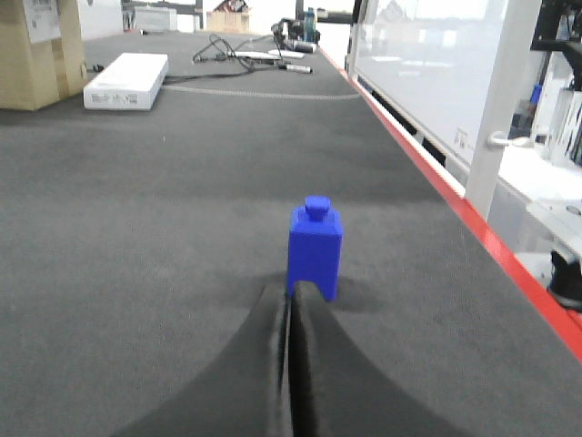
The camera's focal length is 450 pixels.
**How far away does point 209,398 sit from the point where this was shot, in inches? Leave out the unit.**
2.8

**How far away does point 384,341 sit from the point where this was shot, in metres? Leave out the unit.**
0.376

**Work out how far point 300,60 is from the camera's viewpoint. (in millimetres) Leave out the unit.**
2003

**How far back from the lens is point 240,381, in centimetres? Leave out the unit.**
7.6

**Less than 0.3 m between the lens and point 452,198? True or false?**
False.

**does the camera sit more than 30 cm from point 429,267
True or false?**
True.

